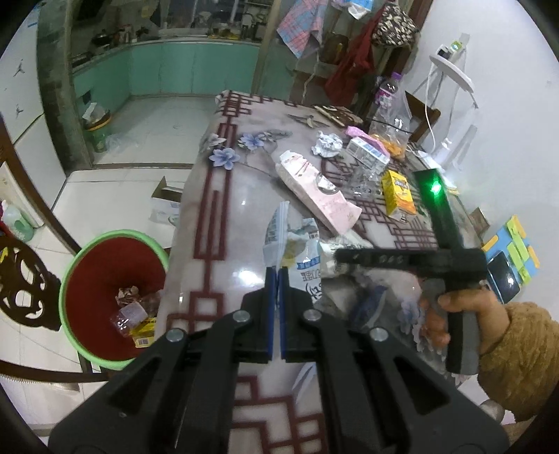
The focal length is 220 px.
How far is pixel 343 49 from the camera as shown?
31.81 inches

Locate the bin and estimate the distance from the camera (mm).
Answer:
[111,293], 368 mm

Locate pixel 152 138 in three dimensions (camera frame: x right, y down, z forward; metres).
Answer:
(-1.072, -0.692, 1.517)

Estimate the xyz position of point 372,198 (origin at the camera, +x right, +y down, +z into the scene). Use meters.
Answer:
(0.203, -0.044, 0.431)

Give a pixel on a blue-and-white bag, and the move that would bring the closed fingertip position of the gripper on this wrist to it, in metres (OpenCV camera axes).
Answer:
[297,251], offset (0.013, -0.013, 0.012)

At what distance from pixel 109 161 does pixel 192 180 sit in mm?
1508

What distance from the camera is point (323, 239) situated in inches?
12.88

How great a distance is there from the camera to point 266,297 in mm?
96

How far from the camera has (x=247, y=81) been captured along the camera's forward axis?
6.999 feet

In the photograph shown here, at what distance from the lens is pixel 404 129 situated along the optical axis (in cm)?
57.5

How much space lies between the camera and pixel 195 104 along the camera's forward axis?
2.021m

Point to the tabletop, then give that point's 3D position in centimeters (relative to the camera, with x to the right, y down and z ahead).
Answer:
(217, 223), at (-8.7, 0.6, 29.9)

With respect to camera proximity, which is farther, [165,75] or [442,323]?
[165,75]

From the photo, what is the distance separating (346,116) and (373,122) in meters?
0.110

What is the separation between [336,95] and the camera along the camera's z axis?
1.041m

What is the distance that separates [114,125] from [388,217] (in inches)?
93.57

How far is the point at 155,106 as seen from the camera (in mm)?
1861

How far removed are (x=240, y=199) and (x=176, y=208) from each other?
801mm

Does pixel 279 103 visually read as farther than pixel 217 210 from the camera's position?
Yes

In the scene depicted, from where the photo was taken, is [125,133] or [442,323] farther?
[125,133]
